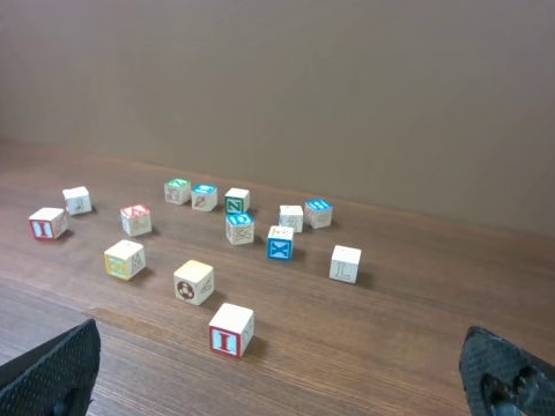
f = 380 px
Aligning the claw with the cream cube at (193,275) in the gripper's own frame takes 8.9 cm to the left and 14.8 cm down.
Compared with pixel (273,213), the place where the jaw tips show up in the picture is lower.
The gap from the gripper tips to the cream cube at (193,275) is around 29.7 cm.
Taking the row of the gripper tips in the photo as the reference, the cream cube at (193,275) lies above it.
